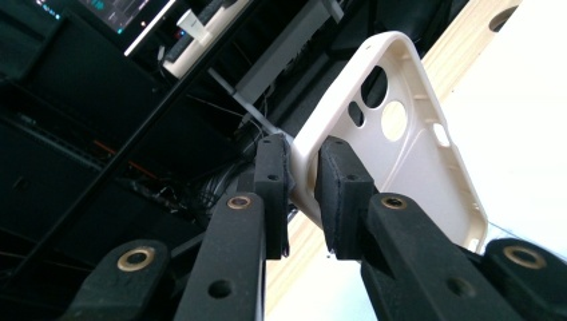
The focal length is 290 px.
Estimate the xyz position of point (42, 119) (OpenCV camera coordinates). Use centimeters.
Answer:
(-116.1, -19.6, 138.9)

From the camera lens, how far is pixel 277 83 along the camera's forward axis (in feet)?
7.02

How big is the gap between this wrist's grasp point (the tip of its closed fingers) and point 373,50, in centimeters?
6.0

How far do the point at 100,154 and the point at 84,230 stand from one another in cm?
62.0

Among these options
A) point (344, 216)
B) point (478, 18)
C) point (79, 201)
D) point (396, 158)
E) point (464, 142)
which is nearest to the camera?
point (344, 216)

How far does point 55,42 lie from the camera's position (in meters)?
1.17

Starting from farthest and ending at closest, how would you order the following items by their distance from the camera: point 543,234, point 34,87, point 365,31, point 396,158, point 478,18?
point 34,87
point 365,31
point 478,18
point 543,234
point 396,158

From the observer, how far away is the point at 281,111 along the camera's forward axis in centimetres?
188.4

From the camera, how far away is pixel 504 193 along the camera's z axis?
0.27 meters

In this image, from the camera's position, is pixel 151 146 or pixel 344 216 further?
pixel 151 146

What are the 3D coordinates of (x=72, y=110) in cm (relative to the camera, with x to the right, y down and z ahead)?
(-102.2, -24.3, 140.5)

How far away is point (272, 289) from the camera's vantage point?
384 millimetres

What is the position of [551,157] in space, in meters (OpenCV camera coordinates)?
(0.242, -0.003, 0.258)

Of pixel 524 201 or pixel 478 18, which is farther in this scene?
pixel 478 18

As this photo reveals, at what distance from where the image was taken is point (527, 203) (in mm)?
250

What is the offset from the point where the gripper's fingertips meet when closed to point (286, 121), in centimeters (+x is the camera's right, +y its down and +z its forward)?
(2.1, -24.6, 167.1)

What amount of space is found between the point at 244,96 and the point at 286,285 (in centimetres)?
134.8

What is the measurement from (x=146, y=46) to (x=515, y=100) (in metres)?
1.45

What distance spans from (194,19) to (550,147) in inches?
44.20

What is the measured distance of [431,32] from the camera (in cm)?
88.0

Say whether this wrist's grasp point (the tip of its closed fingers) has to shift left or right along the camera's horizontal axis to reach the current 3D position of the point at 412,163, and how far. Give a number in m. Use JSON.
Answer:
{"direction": "right", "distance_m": 0.058}

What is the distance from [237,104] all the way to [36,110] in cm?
98.6

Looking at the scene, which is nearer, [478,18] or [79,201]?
[478,18]

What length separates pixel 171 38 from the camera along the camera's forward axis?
1.40m

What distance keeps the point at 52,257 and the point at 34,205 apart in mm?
198

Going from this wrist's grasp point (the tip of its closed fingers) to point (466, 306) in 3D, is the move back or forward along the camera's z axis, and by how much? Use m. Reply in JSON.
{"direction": "back", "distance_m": 0.068}

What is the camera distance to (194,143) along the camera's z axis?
168.0 centimetres
